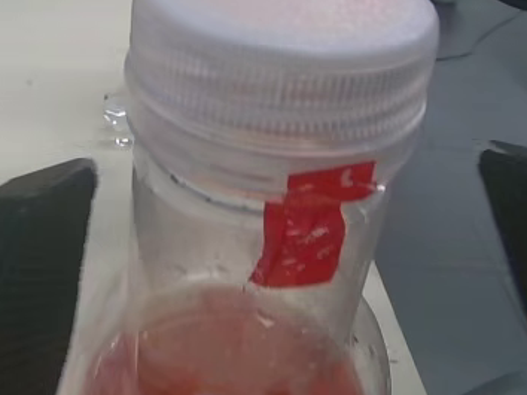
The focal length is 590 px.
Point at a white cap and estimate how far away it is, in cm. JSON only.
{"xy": [268, 57], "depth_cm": 6.1}
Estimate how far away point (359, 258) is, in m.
0.09
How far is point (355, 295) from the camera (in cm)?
10.3
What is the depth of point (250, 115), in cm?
6.3
